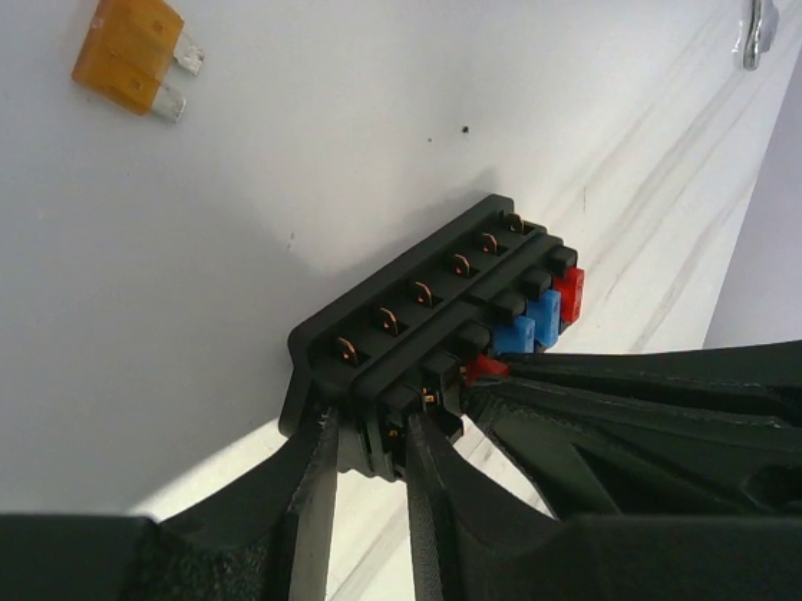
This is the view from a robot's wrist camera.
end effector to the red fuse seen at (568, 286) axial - 4.7 cm
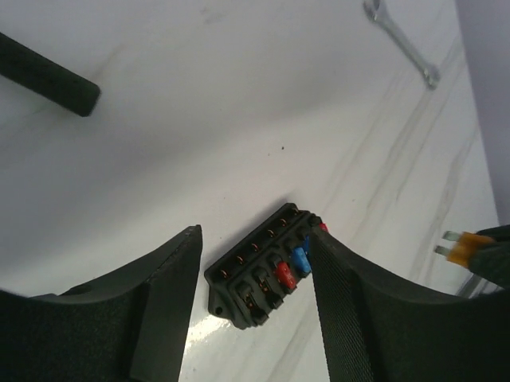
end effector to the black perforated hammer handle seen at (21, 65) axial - 6.1 cm
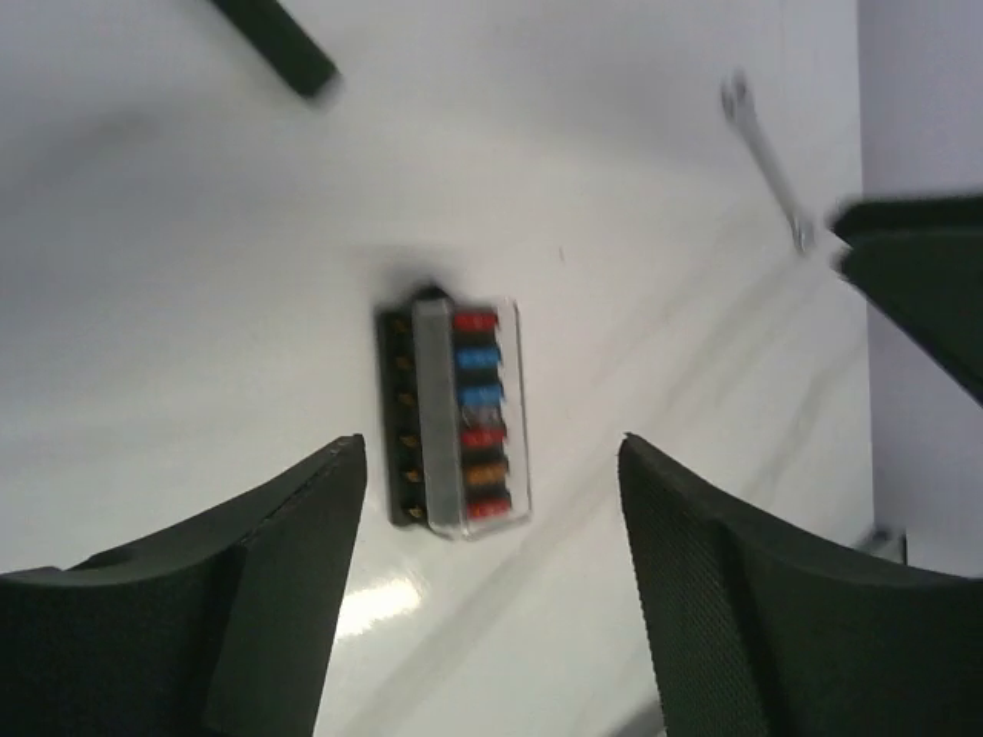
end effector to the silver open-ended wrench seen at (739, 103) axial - 35.4 cm
